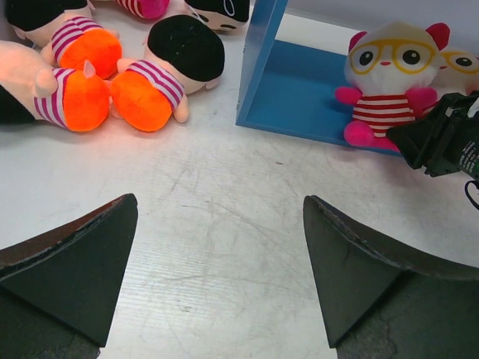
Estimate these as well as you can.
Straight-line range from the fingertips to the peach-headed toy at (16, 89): 33.4 cm.
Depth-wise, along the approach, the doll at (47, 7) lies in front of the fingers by 35.4 cm.
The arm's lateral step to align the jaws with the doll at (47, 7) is 25.0 cm to the left.
